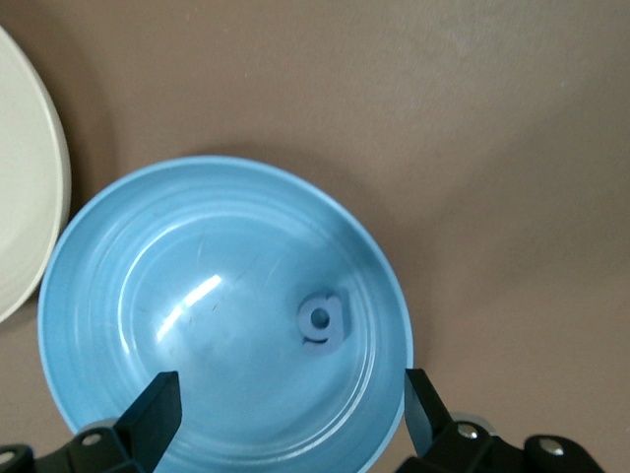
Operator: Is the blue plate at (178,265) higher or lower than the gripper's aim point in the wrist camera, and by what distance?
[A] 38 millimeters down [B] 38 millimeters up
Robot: B
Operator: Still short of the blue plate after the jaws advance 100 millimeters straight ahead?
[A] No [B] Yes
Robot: A
